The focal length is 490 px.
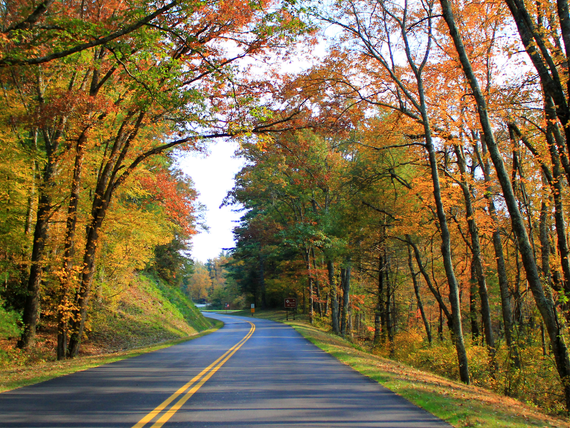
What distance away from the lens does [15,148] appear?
1520 centimetres

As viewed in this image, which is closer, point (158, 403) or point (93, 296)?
point (158, 403)

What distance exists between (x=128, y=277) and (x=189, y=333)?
476 inches

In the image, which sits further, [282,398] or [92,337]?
[92,337]

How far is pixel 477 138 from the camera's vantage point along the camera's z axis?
59.6 ft

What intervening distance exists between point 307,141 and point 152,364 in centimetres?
1570

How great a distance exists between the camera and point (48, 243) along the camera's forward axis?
1703 centimetres

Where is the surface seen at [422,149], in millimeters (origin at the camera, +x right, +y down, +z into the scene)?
(6001, -2867, 22126)

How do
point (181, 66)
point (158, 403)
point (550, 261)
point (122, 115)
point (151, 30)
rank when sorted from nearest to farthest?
point (158, 403), point (151, 30), point (181, 66), point (550, 261), point (122, 115)

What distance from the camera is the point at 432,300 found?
4492 cm

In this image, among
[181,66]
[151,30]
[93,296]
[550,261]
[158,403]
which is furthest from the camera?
[93,296]

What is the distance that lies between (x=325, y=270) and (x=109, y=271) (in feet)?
62.6

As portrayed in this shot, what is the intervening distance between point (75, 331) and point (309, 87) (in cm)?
1155

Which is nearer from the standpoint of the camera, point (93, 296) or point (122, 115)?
point (122, 115)

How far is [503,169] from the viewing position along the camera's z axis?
37.1ft

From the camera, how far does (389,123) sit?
1937cm

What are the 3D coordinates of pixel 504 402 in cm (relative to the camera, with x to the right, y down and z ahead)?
(411, 354, 970)

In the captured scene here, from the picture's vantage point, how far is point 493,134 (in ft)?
43.0

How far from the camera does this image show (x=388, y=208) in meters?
24.1

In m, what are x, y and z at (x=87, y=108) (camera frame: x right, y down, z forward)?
(-6.00, -3.19, 14.33)

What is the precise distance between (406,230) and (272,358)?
9.32 m

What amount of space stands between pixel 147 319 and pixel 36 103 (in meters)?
16.4

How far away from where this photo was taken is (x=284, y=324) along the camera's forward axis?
40.7m
